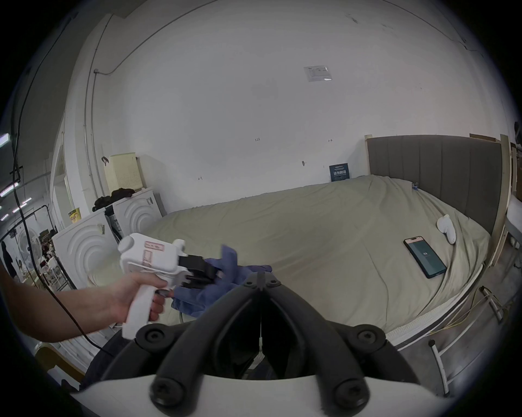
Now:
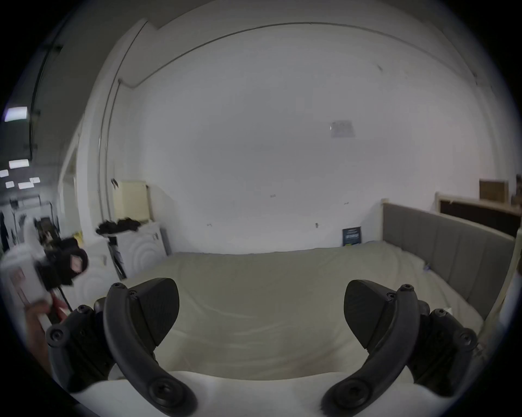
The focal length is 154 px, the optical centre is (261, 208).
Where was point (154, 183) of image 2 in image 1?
[143, 153]
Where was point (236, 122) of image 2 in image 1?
[215, 78]
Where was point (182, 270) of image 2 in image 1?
[177, 221]
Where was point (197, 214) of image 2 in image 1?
[187, 170]
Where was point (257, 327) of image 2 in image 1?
[248, 243]
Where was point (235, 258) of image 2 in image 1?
[227, 202]
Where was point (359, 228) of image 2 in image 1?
[346, 164]
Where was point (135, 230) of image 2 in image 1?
[130, 196]
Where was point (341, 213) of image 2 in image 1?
[326, 150]
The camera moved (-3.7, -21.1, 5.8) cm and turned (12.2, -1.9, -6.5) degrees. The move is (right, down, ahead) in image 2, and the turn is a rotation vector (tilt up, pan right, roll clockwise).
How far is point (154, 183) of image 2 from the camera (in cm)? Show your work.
In image 1: (143, 153)
Lens distortion: too large to triangulate
Depth ≈ 155.0 cm
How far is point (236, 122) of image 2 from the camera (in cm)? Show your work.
In image 1: (215, 78)
Lens distortion: too large to triangulate
Depth ≈ 126.8 cm
